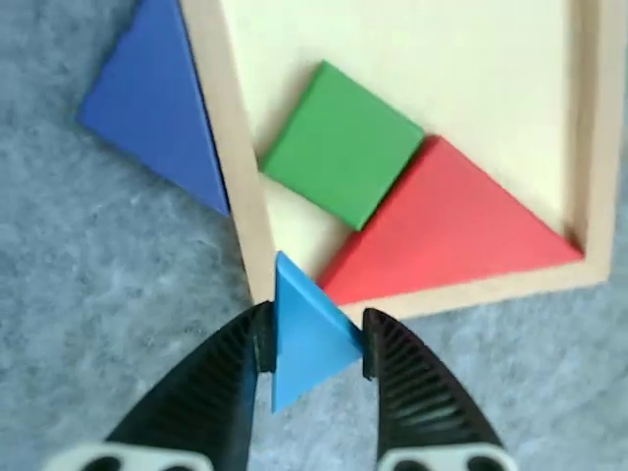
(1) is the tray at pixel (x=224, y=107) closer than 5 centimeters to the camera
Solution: No
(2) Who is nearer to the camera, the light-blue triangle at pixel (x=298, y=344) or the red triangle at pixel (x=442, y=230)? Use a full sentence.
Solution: Checking the light-blue triangle at pixel (x=298, y=344) against the red triangle at pixel (x=442, y=230), the one with less depth is the light-blue triangle.
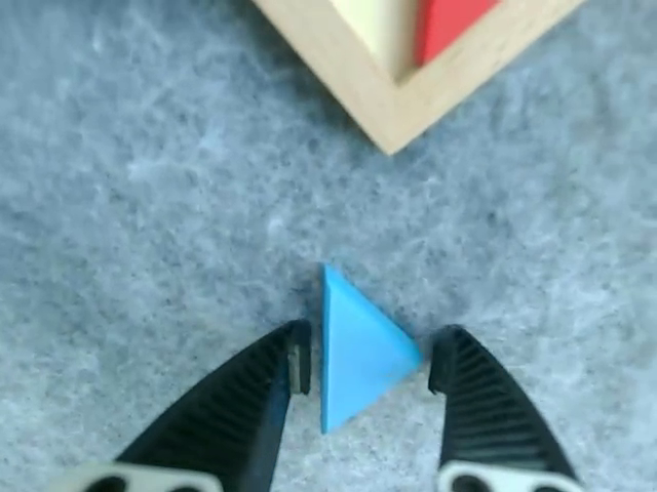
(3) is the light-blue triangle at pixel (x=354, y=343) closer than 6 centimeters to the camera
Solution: No
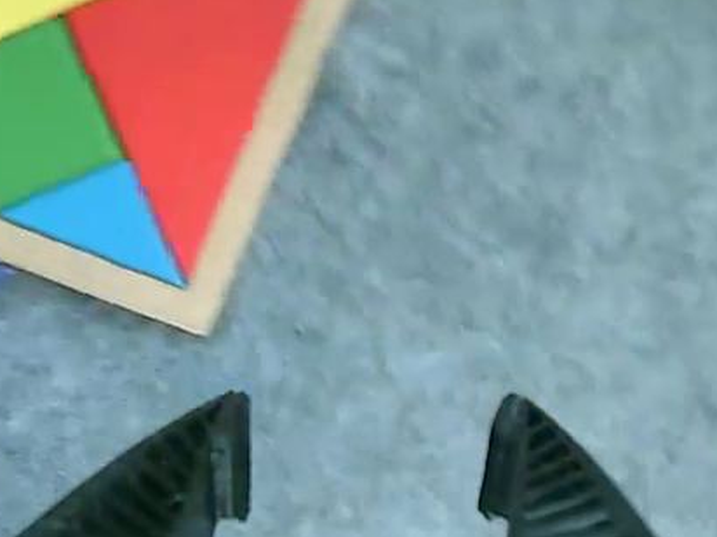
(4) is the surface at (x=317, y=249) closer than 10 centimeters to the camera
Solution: No
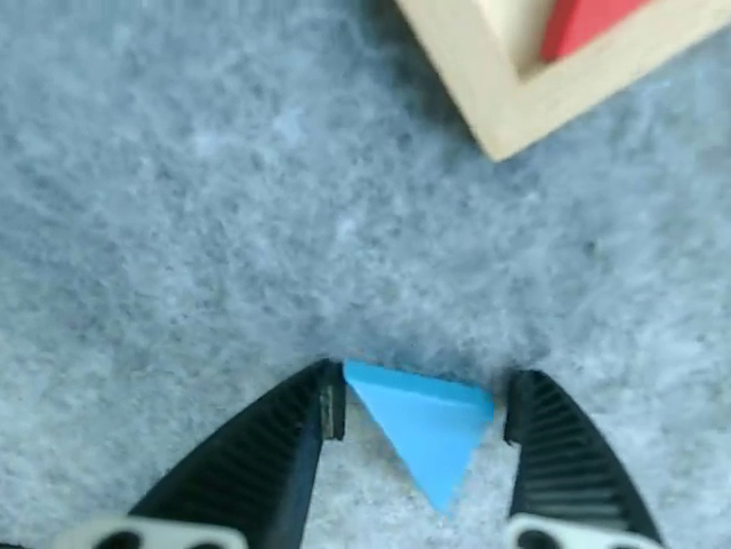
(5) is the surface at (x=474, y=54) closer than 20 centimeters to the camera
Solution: Yes
